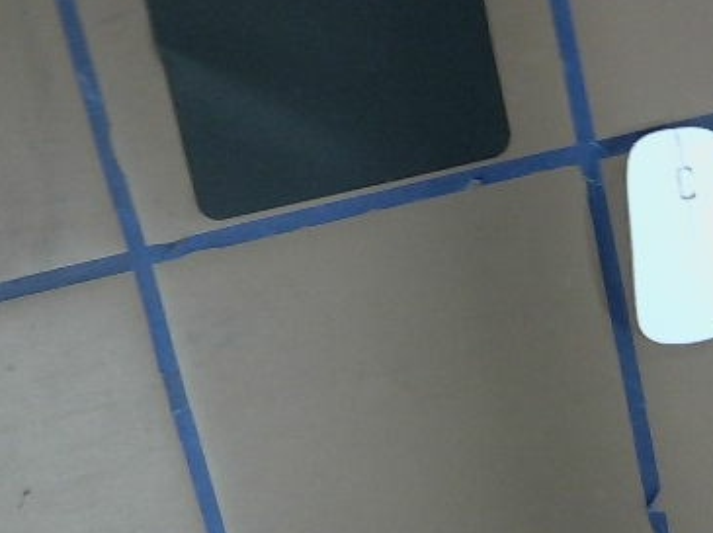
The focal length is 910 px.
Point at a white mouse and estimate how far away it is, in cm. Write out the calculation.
Location: (686, 205)
Edges: (681, 127), (696, 339)
Apparent size = √((696 - 681)² + (339 - 127)²) = 213 px
Physical size ≈ 11.1 cm
Distance from the camera = focal length × physical size / apparent size = 910 × 11.1 / 213 = 47.4 cm
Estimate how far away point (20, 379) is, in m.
0.48
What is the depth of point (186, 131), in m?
0.46
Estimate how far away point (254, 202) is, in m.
0.47
